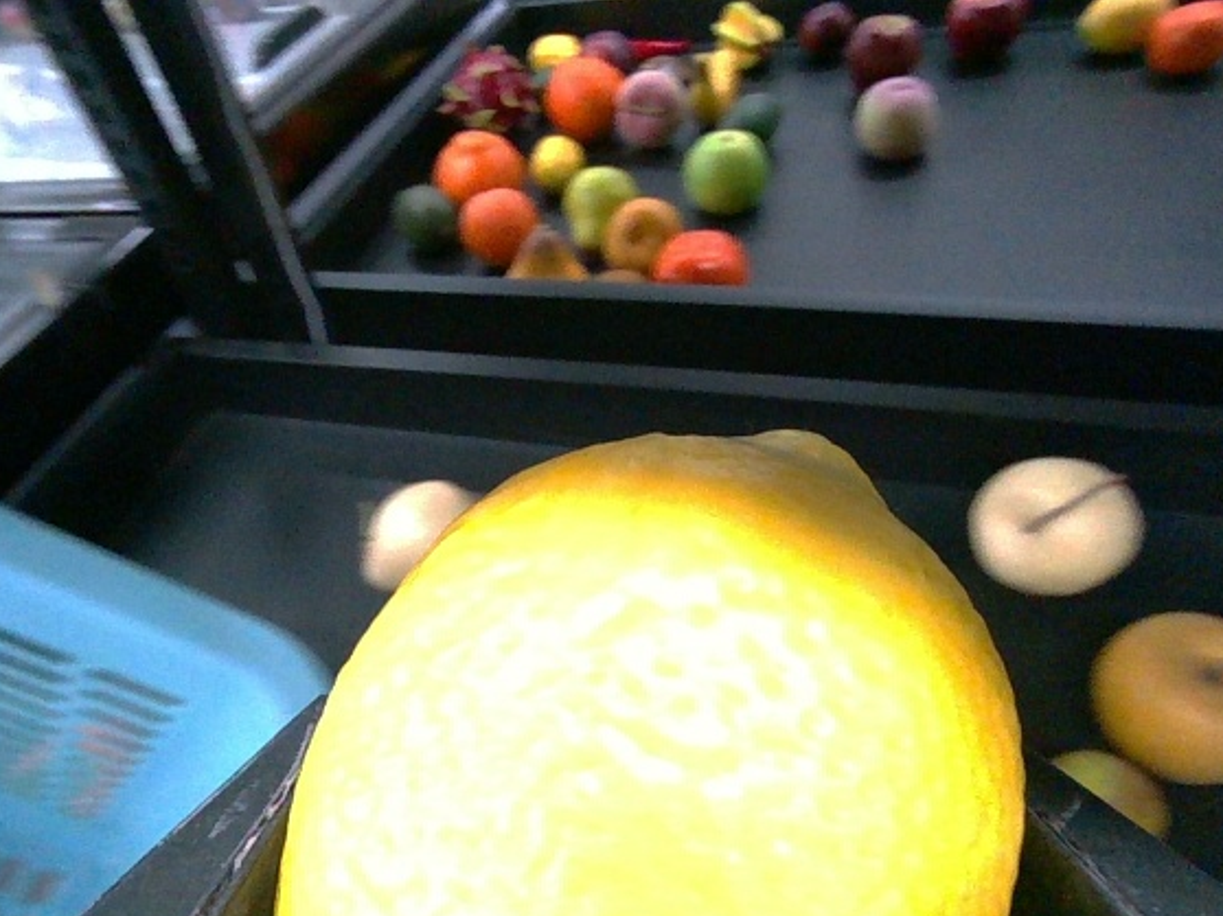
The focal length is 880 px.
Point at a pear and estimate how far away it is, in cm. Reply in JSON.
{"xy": [546, 255], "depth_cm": 82.4}
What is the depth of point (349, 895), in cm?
6.3
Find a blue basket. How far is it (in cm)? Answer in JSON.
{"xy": [55, 700], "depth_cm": 29.5}
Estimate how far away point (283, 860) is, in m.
0.075
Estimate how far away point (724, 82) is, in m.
1.014
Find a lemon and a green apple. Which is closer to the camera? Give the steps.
Lemon: pixel (665, 763), depth ≈ 6.1 cm
Green apple: pixel (726, 163), depth ≈ 87.3 cm
Depths: 6.1 < 87.3
Answer: lemon
